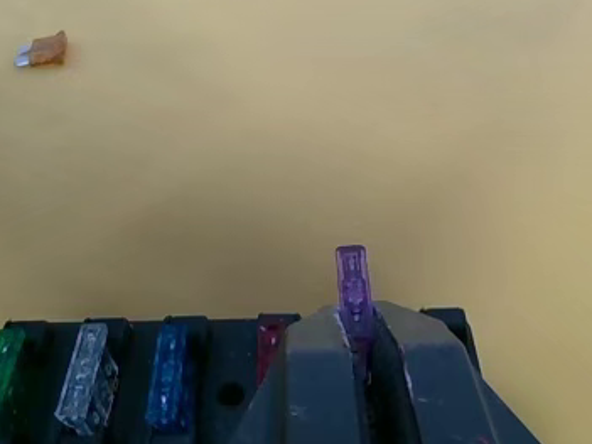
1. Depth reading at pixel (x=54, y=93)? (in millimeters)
246 mm
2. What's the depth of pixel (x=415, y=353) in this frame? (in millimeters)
74 mm
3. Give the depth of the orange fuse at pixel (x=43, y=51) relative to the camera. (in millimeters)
265 mm
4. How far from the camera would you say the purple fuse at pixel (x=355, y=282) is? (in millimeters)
100 mm
